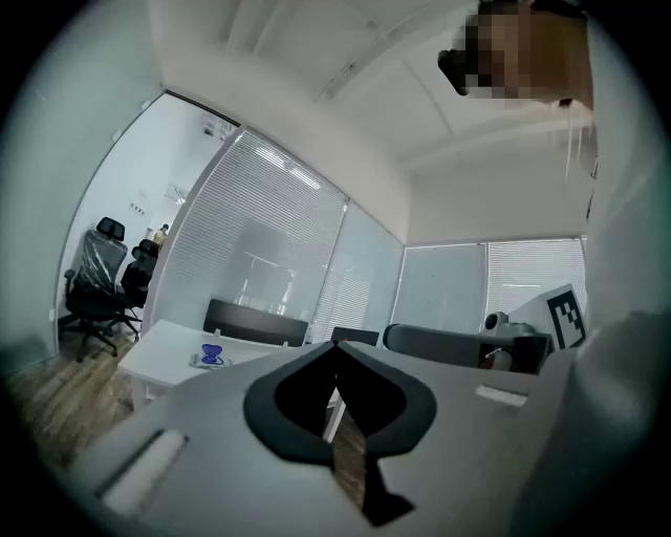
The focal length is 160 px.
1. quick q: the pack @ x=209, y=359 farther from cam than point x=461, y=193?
No
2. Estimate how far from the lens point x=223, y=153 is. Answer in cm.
About 83.6 cm
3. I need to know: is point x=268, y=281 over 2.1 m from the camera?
No
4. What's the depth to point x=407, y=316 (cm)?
About 183.4 cm
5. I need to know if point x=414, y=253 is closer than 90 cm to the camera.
No
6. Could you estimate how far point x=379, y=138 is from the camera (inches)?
About 75.3 in
